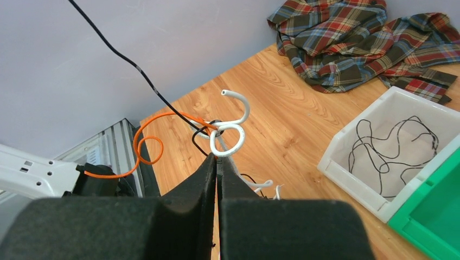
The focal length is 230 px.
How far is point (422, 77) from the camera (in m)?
0.448
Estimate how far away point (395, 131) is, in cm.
40.4
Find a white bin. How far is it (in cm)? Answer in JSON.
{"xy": [398, 105], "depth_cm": 38.1}
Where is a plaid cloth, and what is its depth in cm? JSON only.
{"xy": [344, 48], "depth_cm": 54.0}
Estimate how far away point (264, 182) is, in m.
0.436
